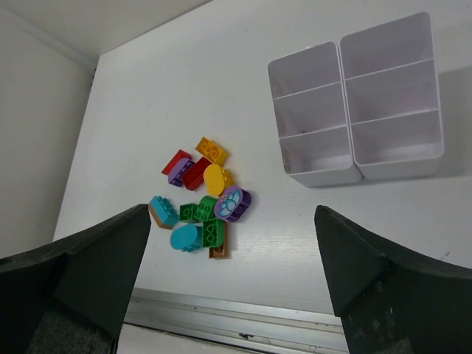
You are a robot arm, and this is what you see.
(1) left/right distance from the fingertips to the green brick at pixel (215, 226)
[inches]
Solution: 1.6 in left
(2) Is the green brick at pixel (215, 226) still farther away than 20 in along the line the tool tip is pointing? Reply YES or NO.
Solution: NO
